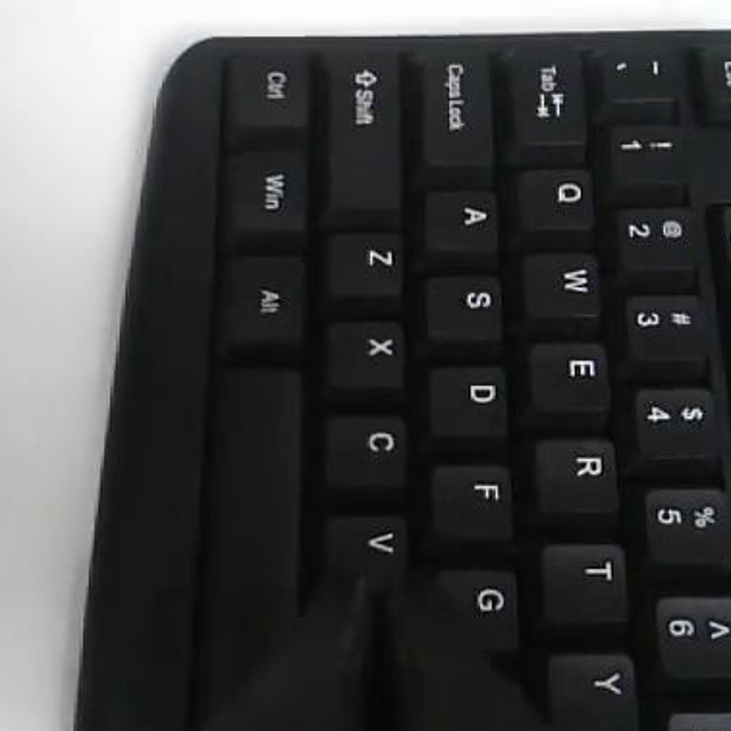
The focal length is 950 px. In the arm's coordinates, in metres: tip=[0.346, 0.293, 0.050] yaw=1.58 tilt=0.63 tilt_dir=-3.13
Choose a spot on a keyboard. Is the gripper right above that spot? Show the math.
Keyboard: at (488, 317)
Where the gripper would land: (369, 689)
Gap right in the image ~ 0.022 m
Gap up in the image ~ 0.068 m
Image right, in the arm's axes = (cos(yaw), sin(yaw)) = (cos(1.58), sin(1.58)) = (-0.009, 1.000)
Image up, in the arm's axes = (-sin(yaw), cos(yaw)) = (-1.000, -0.009)
Move = gap right * image right + gap up * image up = 0.022 * (-0.009, 1.000) + 0.068 * (-1.000, -0.009) = (-0.068, 0.021) m
New position = tip + move = (0.346, 0.293) + (-0.068, 0.021) = (0.278, 0.314) m
Distance to move = sqrt((-0.068)**2 + 0.021**2) = 0.071 m
Lined up (within 0.02 m)? 0.071 >= 0.02, so no
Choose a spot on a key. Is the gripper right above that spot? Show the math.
Key: at (363, 78)
Where the gripper would land: (369, 689)
Gap right in the image ~ -0.003 m
Gap up in the image ~ 0.122 m
Image right, in the arm's axes = (cos(yaw), sin(yaw)) = (cos(1.58), sin(1.58)) = (-0.009, 1.000)
Image up, in the arm's axes = (-sin(yaw), cos(yaw)) = (-1.000, -0.009)
Move = gap right * image right + gap up * image up = -0.003 * (-0.009, 1.000) + 0.122 * (-1.000, -0.009) = (-0.122, -0.004) m
New position = tip + move = (0.346, 0.293) + (-0.122, -0.004) = (0.224, 0.289) m
Distance to move = sqrt((-0.122)**2 + (-0.004)**2) = 0.122 m
Lined up (within 0.02 m)? 0.122 >= 0.02, so no
